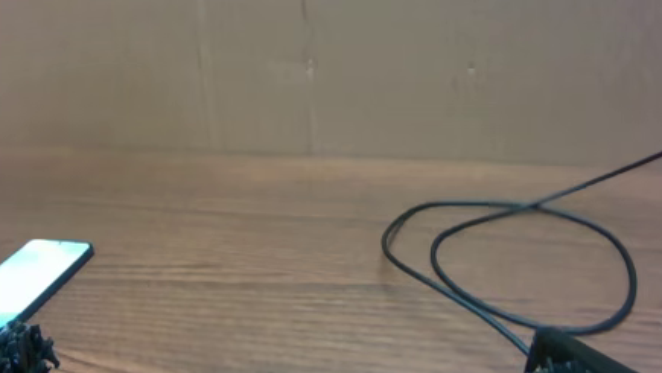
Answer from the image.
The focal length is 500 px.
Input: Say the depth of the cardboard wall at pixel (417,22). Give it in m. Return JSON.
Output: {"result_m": 0.566}
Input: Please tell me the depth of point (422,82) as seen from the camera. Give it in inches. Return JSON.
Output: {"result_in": 23.4}
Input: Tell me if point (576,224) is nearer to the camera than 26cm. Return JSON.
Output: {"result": false}
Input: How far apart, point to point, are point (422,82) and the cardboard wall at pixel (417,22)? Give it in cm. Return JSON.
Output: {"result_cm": 7.1}
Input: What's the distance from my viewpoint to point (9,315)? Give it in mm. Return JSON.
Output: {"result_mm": 374}
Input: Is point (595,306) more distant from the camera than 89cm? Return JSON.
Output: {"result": false}
